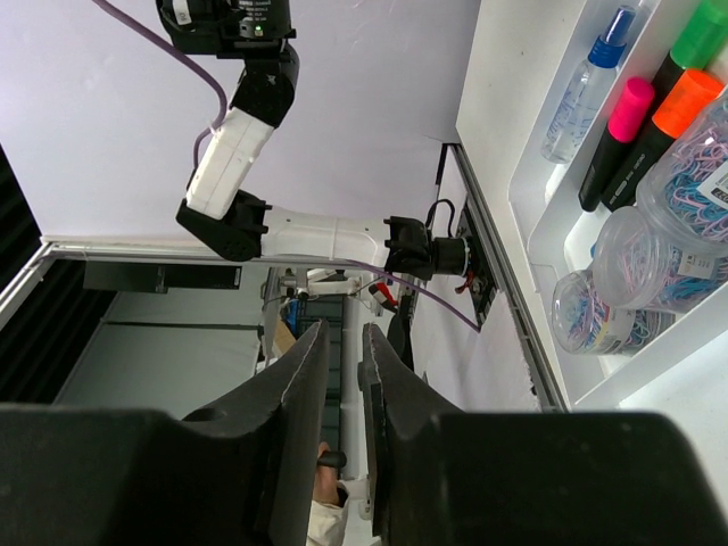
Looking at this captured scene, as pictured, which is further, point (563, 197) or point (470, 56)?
point (470, 56)

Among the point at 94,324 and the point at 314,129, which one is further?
the point at 94,324

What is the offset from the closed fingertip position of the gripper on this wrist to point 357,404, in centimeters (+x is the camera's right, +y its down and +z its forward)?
(-3.4, 74.8, 258.2)

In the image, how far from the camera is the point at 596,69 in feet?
1.140

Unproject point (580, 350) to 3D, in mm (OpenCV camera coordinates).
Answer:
(146, 48, 299)

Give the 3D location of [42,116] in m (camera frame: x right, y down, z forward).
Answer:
(-0.625, -0.317, 0.855)

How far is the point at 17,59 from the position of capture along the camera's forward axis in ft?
2.576

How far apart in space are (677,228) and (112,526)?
0.840 feet

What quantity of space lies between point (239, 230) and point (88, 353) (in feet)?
10.562

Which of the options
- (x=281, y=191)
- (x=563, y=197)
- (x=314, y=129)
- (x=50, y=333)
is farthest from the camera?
(x=50, y=333)

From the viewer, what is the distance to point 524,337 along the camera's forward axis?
53.1 cm

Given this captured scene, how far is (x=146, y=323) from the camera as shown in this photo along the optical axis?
339.6 centimetres

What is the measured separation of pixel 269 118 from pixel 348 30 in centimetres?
39.7

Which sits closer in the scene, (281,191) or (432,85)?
(432,85)

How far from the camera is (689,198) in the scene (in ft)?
0.672

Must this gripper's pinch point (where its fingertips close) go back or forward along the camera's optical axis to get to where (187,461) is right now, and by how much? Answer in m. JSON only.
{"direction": "back", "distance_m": 0.109}

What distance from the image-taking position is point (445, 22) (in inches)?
30.79

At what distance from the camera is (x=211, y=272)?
1.174 m

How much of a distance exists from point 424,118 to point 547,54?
429 millimetres

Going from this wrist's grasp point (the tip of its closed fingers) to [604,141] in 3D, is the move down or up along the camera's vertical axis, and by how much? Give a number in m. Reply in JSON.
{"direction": "up", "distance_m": 0.116}

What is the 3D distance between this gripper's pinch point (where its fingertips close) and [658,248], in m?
0.181

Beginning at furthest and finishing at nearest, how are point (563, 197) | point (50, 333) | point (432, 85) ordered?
point (50, 333) → point (432, 85) → point (563, 197)

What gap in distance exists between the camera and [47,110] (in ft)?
2.784

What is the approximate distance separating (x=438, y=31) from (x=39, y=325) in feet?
10.030

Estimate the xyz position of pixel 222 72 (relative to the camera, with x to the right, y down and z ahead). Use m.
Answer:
(-0.260, -0.381, 0.811)

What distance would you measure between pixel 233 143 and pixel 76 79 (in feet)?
1.675

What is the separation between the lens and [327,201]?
3.403 ft
